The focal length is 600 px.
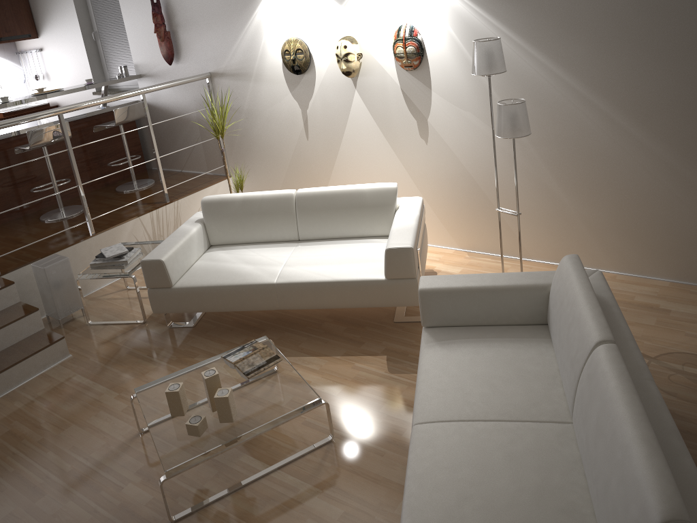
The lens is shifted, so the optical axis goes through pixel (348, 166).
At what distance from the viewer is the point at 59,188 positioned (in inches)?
232

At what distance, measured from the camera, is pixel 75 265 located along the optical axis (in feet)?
15.5

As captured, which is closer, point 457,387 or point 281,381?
point 457,387

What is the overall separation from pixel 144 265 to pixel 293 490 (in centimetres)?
181

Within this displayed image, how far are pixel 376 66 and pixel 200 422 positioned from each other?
2879 mm

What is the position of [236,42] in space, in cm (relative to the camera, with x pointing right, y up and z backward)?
(-101, 112, -540)

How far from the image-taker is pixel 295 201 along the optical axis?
4245mm

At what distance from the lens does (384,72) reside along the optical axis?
15.0 ft

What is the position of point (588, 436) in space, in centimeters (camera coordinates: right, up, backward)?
(78, -88, -193)

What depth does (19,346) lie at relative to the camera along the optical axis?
3830mm

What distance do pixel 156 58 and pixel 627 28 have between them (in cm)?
447

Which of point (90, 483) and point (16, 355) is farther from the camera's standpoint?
point (16, 355)

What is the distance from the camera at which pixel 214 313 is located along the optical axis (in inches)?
166

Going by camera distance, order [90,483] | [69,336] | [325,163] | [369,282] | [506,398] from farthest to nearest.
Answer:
1. [325,163]
2. [69,336]
3. [369,282]
4. [90,483]
5. [506,398]

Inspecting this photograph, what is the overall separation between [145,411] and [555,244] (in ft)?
9.32

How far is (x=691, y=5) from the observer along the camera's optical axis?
10.8 feet

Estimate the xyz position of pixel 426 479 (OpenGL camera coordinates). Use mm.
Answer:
(268, -1077, -2048)

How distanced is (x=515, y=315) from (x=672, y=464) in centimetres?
115

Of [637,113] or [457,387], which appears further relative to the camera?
[637,113]

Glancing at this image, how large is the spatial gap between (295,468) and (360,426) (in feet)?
1.24

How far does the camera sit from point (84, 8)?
22.2 feet

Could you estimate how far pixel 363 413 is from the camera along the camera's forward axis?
3001 mm

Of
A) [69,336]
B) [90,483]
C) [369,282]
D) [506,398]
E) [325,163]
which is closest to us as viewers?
[506,398]
